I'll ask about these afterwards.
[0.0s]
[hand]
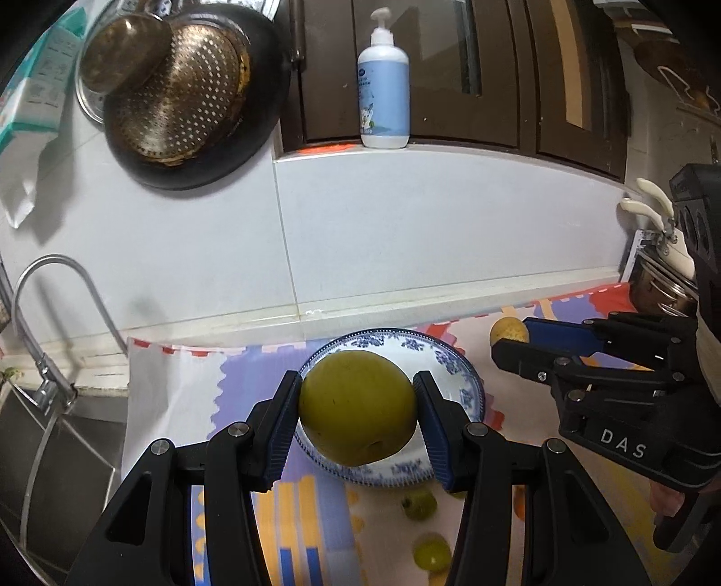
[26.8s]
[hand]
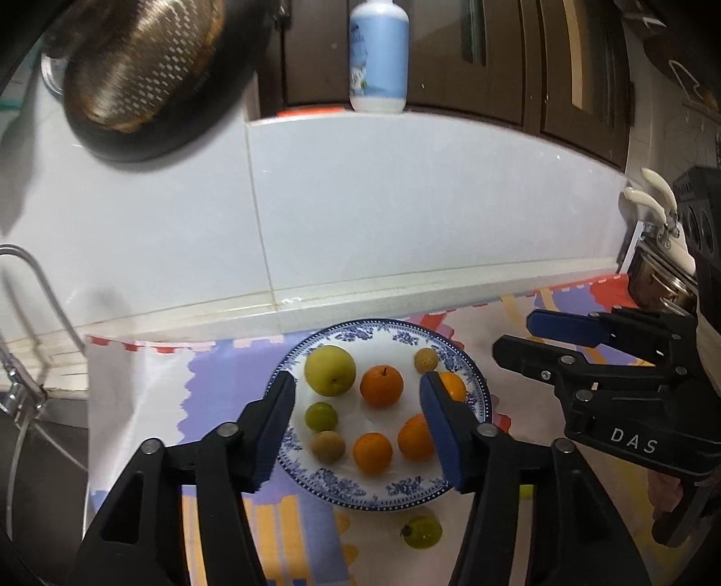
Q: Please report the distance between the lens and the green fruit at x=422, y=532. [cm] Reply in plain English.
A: The green fruit at x=422, y=532 has a depth from the camera of 14.1 cm.
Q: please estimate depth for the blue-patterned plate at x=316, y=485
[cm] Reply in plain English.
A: The camera's distance to the blue-patterned plate at x=316, y=485 comes out to 18.4 cm.
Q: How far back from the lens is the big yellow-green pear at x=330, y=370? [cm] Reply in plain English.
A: The photo places the big yellow-green pear at x=330, y=370 at a depth of 24.5 cm.
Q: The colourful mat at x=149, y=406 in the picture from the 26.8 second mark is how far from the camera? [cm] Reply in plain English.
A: The distance between the lens and the colourful mat at x=149, y=406 in the picture from the 26.8 second mark is 24.1 cm.
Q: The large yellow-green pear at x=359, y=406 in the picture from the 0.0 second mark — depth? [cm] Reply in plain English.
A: The large yellow-green pear at x=359, y=406 in the picture from the 0.0 second mark sits 9.1 cm from the camera.
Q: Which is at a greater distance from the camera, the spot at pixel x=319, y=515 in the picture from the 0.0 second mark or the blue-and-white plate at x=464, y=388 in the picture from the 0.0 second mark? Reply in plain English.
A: Comparing how far the spot at pixel x=319, y=515 in the picture from the 0.0 second mark and the blue-and-white plate at x=464, y=388 in the picture from the 0.0 second mark are from the camera, the farther is the blue-and-white plate at x=464, y=388 in the picture from the 0.0 second mark.
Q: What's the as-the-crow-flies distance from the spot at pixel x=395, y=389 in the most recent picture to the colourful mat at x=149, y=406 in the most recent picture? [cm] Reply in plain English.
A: The colourful mat at x=149, y=406 in the most recent picture lies at a distance from the spot at pixel x=395, y=389 in the most recent picture of about 28.1 cm.
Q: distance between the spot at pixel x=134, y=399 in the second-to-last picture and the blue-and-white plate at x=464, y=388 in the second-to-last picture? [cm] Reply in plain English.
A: The Euclidean distance from the spot at pixel x=134, y=399 in the second-to-last picture to the blue-and-white plate at x=464, y=388 in the second-to-last picture measures 39.3 cm.
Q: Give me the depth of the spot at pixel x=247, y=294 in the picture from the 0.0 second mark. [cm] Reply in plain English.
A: The range from the camera to the spot at pixel x=247, y=294 in the picture from the 0.0 second mark is 34.5 cm.
